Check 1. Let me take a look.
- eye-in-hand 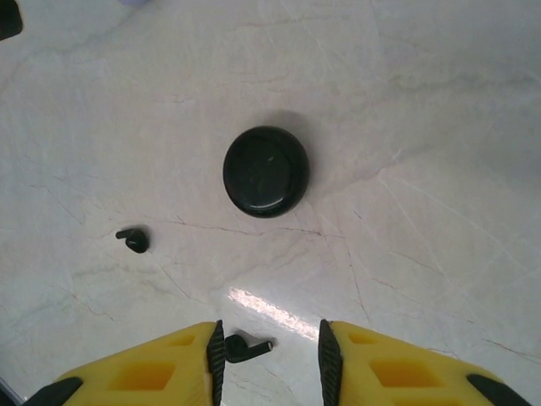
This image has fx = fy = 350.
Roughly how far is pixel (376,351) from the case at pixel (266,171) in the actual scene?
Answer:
12.2 centimetres
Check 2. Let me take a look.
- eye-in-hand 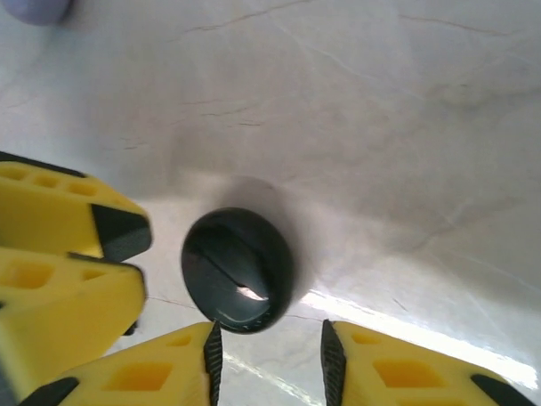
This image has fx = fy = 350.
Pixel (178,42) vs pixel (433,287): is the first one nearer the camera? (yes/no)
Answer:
no
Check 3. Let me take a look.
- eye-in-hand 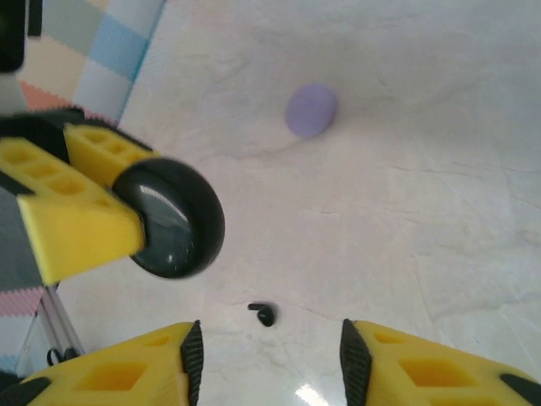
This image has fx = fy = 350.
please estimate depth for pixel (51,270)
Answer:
Roughly 12.1 centimetres from the viewpoint.
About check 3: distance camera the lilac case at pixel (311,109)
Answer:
Maybe 31.1 centimetres.
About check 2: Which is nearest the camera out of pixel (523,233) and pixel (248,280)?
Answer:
Pixel (523,233) is in front.
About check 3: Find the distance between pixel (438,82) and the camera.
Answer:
It's 25.6 centimetres away.
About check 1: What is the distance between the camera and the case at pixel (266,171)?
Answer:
It's about 18.1 centimetres away.
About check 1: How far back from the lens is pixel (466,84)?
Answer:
Roughly 15.1 centimetres.
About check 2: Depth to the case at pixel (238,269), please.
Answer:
Maybe 12.0 centimetres.
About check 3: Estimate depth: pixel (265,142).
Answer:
About 36.4 centimetres from the camera.
